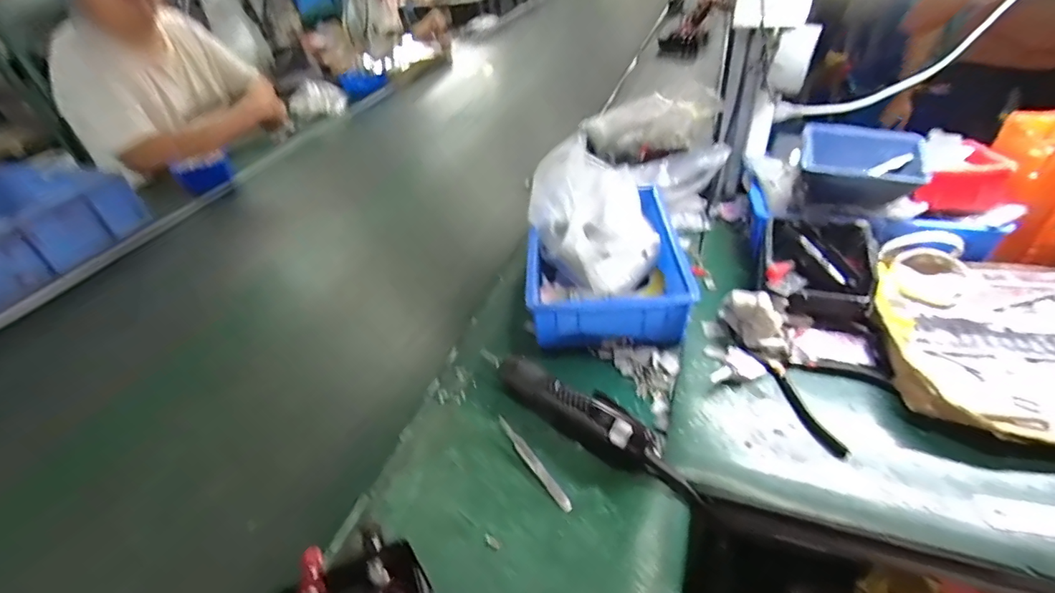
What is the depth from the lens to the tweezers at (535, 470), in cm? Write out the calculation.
Edge pixels: (498, 417), (571, 511)
Actual size across the view ≈ 12.4 cm
Apparent size = √((571 − 498)² + (511 − 417)²) = 119 px
Focal length ≈ 480 px
Depth = focal length × actual size / apparent size = 480 × 12.4 / 119 = 50.0 cm
